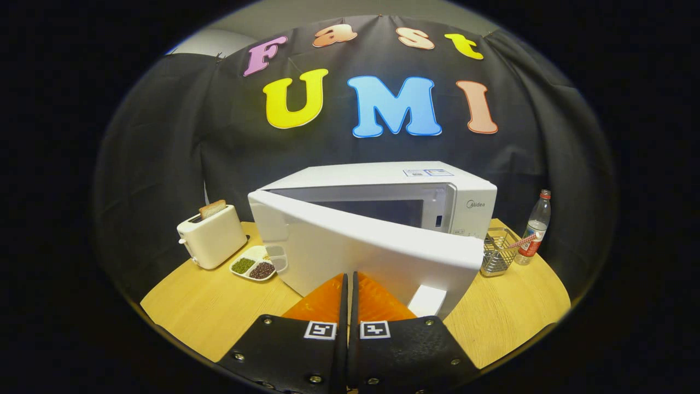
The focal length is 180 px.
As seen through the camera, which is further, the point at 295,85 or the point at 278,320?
the point at 295,85

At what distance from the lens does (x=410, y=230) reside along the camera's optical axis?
13.0 cm

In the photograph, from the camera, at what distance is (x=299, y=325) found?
64 mm

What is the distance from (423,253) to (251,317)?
0.364m

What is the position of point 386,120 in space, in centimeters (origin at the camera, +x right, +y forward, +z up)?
(12.0, 60.1, 36.0)

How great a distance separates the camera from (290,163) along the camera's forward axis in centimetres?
69.0

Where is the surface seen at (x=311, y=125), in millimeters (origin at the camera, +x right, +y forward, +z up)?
(-171, 633, 356)

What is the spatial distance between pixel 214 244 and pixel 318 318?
510mm

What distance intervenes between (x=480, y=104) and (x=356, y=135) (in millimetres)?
570

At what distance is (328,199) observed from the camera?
0.877 feet

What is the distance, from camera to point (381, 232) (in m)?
0.131

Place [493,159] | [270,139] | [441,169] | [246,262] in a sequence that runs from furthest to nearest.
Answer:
[270,139] > [493,159] > [246,262] > [441,169]

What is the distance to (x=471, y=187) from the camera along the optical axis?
0.203 m

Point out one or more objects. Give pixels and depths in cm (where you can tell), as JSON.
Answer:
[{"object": "toaster", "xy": [212, 235], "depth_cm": 39.1}, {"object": "bottle", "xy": [535, 229]}]

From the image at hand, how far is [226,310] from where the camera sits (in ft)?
0.794

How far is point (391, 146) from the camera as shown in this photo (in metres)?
0.634

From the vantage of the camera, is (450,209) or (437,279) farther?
(450,209)

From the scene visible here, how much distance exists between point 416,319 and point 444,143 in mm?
704
